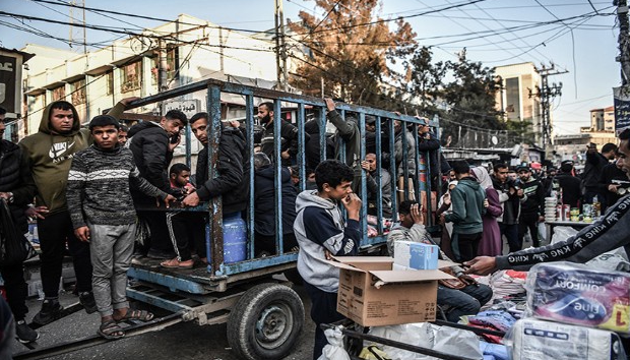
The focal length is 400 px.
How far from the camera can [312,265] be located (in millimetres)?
2813

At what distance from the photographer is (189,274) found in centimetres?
354

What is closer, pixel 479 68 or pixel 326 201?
pixel 326 201

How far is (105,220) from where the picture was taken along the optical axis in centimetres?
317

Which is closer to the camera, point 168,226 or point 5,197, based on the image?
point 5,197

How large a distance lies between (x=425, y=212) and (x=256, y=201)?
318 cm

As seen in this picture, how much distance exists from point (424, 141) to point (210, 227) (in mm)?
3818

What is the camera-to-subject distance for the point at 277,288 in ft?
11.8

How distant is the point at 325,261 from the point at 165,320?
156 centimetres

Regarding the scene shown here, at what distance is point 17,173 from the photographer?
3407mm

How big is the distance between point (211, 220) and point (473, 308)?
242 centimetres

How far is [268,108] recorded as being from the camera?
476 cm

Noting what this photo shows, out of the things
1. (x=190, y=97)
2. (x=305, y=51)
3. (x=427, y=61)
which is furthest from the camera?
(x=427, y=61)

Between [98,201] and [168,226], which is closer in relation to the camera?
[98,201]

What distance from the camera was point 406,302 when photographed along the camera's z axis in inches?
86.9

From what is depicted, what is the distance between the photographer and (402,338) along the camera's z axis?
2169 millimetres

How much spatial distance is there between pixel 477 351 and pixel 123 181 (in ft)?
9.35

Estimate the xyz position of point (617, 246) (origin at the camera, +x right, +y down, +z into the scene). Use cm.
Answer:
(146, 32, 194)

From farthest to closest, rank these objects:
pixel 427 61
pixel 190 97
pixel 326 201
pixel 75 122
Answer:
pixel 427 61 → pixel 190 97 → pixel 75 122 → pixel 326 201

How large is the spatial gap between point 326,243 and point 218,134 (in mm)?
1356

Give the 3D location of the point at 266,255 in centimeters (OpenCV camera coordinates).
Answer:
(-44, 70, 370)

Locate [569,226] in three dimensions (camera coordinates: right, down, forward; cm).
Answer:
(402, 73, 634)

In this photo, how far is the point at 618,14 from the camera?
998 cm
